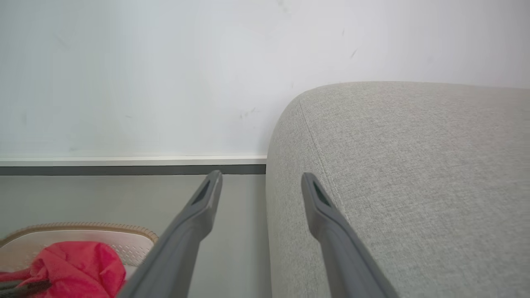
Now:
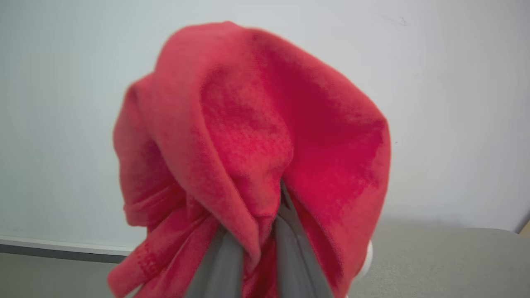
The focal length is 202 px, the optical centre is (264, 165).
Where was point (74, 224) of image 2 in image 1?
[104, 130]
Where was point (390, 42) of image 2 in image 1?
out of view
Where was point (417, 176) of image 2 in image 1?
out of view
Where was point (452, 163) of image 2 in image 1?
out of view
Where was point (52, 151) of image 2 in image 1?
[45, 29]
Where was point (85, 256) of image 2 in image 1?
[128, 167]
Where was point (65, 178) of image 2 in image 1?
[73, 67]
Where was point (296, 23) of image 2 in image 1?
out of view
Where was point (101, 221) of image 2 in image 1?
[134, 122]
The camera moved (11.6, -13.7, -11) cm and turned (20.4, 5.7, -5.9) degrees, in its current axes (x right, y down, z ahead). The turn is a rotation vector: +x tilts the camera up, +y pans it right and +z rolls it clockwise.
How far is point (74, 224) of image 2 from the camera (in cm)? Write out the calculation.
In image 1: (104, 130)
Lens distortion: too large to triangulate
Estimated depth ≈ 58.4 cm
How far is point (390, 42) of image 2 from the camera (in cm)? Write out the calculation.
In image 1: out of view, so can't triangulate
Estimated depth ≈ 45.1 cm
